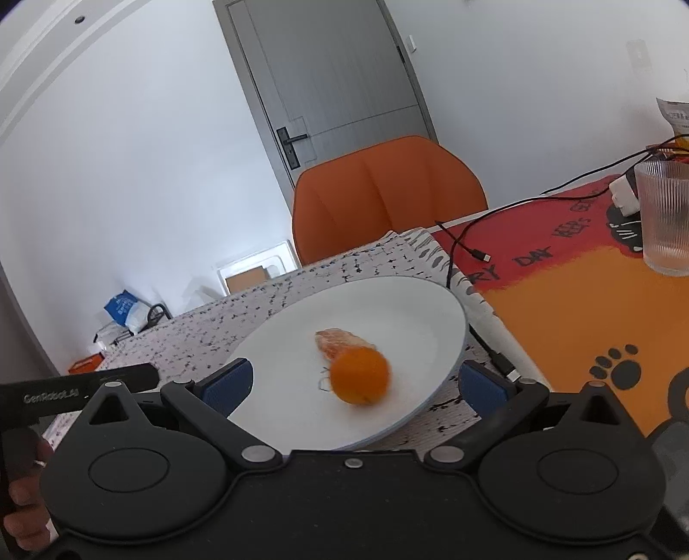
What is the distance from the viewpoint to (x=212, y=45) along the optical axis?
1.257 metres

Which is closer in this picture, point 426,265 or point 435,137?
point 426,265

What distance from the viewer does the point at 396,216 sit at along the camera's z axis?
786mm

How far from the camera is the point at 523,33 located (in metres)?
0.558

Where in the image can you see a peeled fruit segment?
(340, 340)

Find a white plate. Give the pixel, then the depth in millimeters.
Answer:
[409, 302], 278 millimeters

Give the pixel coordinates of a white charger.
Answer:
(625,196)

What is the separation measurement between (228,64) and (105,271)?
1.498m

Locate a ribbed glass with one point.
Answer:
[665, 216]

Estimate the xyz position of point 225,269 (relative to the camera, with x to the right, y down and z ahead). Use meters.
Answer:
(-0.739, -0.089, 1.736)

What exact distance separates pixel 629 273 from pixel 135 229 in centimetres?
213.1

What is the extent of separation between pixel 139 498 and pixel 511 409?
0.085 metres

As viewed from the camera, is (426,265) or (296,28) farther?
(296,28)

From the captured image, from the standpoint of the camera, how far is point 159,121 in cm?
138.4

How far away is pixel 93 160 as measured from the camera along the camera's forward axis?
4.539 ft

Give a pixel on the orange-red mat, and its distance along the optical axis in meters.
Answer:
[581, 310], 0.222 meters

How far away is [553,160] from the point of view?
0.739m

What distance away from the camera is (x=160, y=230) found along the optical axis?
5.343ft

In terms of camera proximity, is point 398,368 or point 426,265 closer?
point 398,368

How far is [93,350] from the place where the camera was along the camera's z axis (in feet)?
6.041

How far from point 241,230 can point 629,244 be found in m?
1.723

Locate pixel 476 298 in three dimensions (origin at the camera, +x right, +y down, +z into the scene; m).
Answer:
(0.107, 0.012, 0.270)
